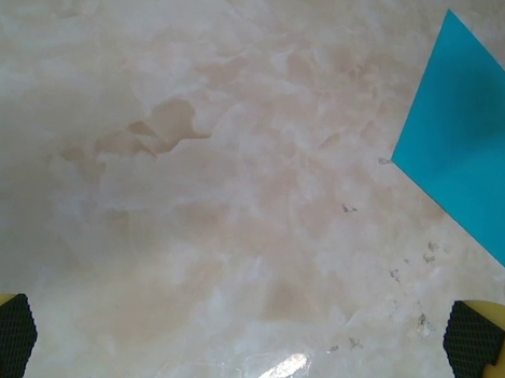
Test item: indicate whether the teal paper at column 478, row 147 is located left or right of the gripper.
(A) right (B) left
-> (A) right
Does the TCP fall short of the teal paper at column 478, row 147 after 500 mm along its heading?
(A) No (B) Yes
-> (A) No
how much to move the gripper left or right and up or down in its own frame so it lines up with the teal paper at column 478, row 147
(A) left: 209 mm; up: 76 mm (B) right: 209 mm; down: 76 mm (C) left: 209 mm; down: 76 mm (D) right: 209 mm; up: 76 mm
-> (B) right: 209 mm; down: 76 mm
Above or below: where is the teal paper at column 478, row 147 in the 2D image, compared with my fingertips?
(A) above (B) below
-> (A) above
